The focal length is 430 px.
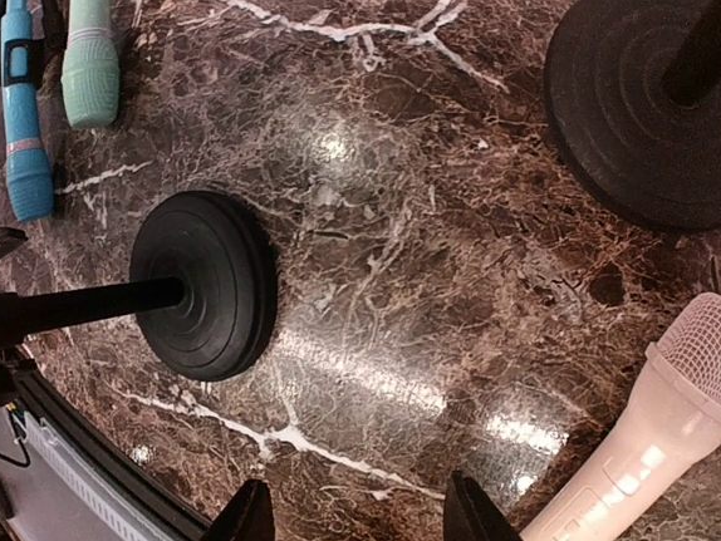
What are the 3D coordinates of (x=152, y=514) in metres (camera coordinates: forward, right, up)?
(0.301, -0.180, -0.210)

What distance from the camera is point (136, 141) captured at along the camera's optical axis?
26.3 cm

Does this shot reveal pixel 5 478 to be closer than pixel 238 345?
No

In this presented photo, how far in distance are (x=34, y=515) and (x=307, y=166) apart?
71.3 centimetres

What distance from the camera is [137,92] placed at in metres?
0.260

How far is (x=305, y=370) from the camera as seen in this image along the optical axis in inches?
8.63

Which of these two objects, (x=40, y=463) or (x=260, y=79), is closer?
(x=260, y=79)

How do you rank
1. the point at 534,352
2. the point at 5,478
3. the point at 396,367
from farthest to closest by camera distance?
the point at 5,478 > the point at 396,367 > the point at 534,352

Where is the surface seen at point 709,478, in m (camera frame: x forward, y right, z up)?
(0.137, 0.162, -0.095)

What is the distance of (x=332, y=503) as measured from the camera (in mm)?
221

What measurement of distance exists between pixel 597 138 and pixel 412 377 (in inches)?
5.13

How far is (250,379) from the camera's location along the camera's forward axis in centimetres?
23.6

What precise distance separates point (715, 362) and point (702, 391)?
0.033 feet

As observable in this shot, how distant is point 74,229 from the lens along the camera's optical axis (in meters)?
0.306

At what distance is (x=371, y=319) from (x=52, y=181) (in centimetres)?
32.9

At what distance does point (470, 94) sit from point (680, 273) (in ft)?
0.382

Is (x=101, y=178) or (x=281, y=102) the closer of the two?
(x=281, y=102)

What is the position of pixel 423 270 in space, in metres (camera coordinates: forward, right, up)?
(0.189, 0.028, 0.000)

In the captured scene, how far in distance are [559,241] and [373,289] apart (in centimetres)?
8.6

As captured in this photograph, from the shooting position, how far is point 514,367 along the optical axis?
0.574 feet

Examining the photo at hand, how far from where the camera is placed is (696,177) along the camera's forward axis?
0.122 meters

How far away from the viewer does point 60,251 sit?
32.1 centimetres

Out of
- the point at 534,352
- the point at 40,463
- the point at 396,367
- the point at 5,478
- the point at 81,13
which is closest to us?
the point at 534,352
